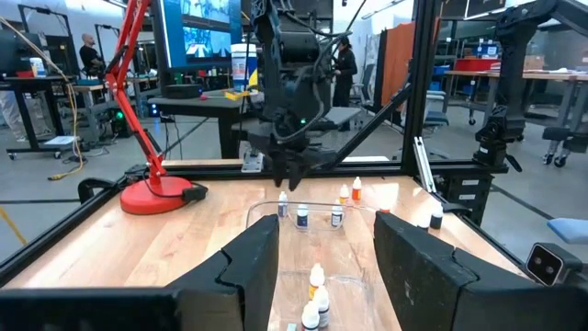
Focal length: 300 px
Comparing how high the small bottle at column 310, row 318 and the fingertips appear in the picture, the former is lower.
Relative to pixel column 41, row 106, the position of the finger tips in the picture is lower.
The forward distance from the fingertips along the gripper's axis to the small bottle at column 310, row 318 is 161 mm.
